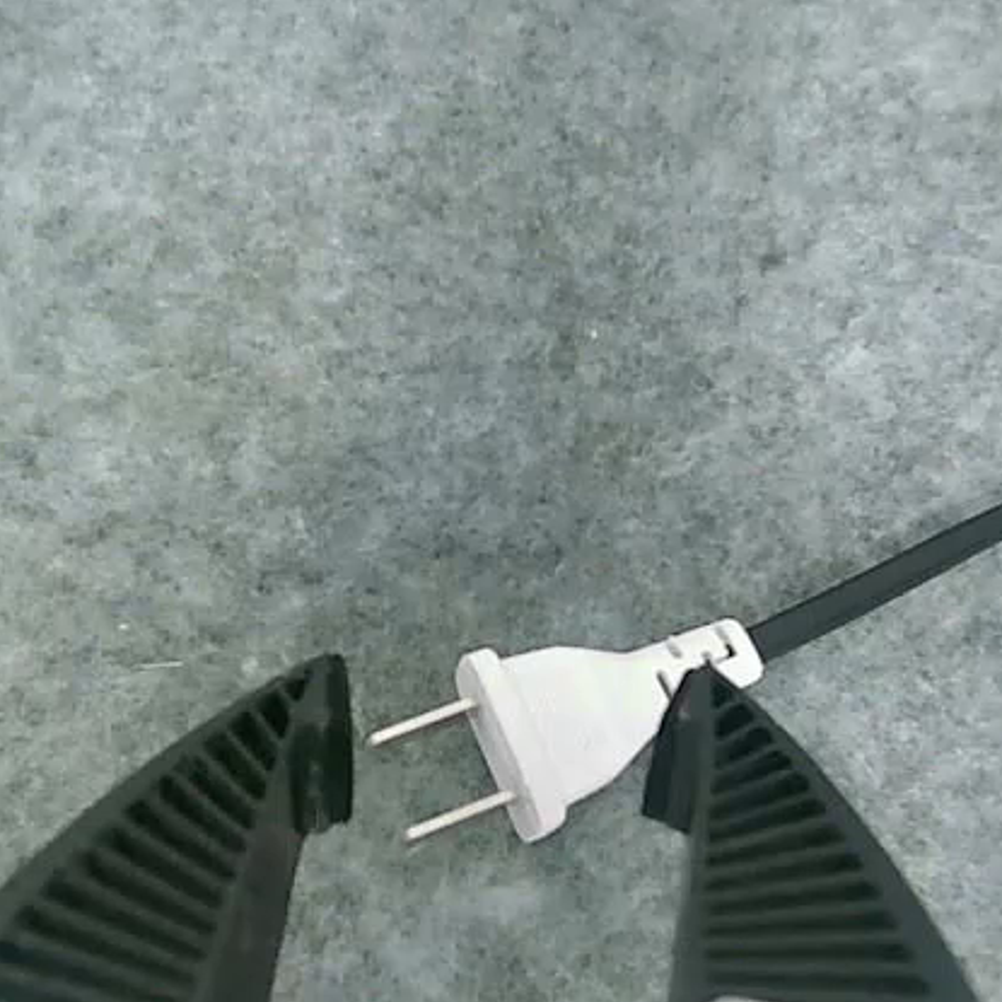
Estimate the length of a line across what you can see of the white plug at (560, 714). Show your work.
Physical size ≈ 2.0 cm
Opposite edges: (517, 655), (609, 779)
Size in the image = sqrt((609 - 517)^2 + (779 - 655)^2) = 154 px
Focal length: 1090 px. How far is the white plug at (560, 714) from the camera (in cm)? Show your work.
Distance = focal length * physical size / size in the image = 1090 * 2.0 / 154 = 14.2 cm
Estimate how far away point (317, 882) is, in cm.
15.1
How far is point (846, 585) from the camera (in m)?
0.157
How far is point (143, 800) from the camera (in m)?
0.100
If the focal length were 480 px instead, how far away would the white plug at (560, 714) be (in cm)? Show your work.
Distance = focal length * physical size / size in the image = 480 * 2.0 / 154 = 6.2 cm
